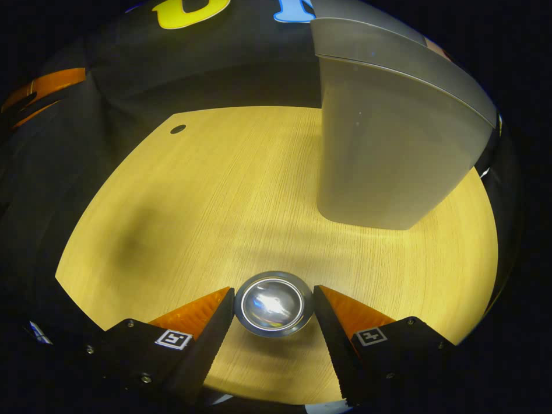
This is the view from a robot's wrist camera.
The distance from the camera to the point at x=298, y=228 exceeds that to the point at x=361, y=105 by 15 cm.
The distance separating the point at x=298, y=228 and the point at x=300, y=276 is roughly 8 cm.
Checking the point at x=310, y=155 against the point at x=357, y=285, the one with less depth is the point at x=357, y=285.
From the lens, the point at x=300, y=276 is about 22 cm away.
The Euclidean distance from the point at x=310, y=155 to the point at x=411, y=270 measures 29 cm.
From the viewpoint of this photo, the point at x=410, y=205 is 19 cm away.
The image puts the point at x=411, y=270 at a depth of 21 cm.
